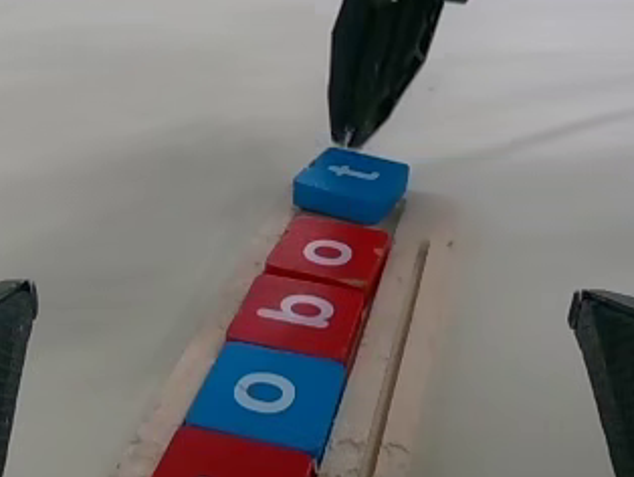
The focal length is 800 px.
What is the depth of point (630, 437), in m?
0.089
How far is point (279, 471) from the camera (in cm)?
15.5
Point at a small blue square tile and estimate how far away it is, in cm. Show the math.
Position in the image: (261, 393)
Edges: (207, 379), (334, 412)
Apparent size = sqrt((334 - 207)**2 + (412 - 379)**2) = 131 px
Physical size ~ 2.9 cm
Depth = focal length * physical size / apparent size = 800 * 2.9 / 131 = 17.7 cm
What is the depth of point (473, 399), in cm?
18.9
